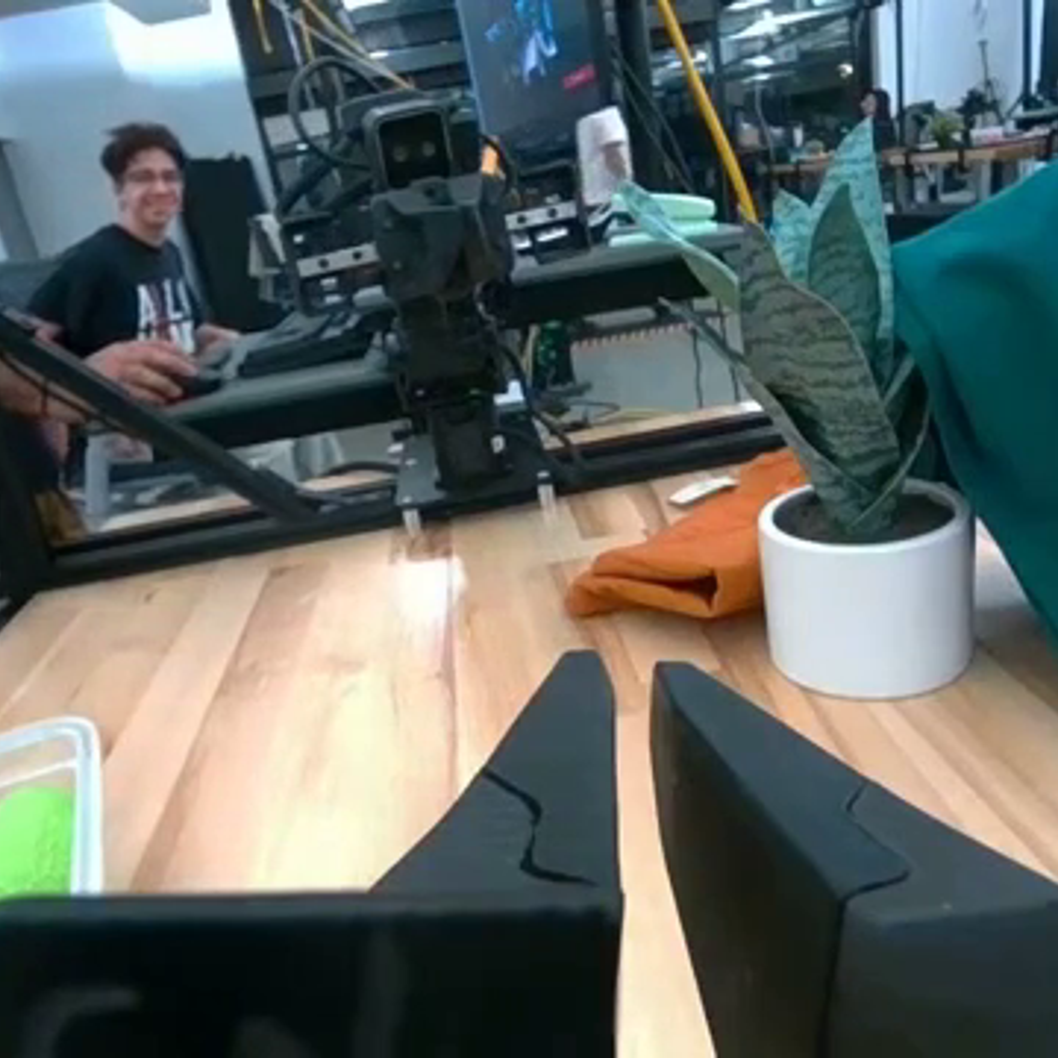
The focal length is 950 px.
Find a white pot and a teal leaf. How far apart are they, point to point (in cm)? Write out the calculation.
White pot: pixel (865, 603), depth ≈ 41.6 cm
Teal leaf: pixel (650, 216), depth ≈ 41.3 cm
Offset across the image ≈ 19.4 cm
Depth offset = 41.6 − 41.3 = 0.3 cm
Straight-line distance = √(offset across the image² + depth offset²) = √(19.4² + 0.3²) = 19.4 cm
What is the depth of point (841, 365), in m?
0.380
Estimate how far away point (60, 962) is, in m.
0.035
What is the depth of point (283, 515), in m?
0.768
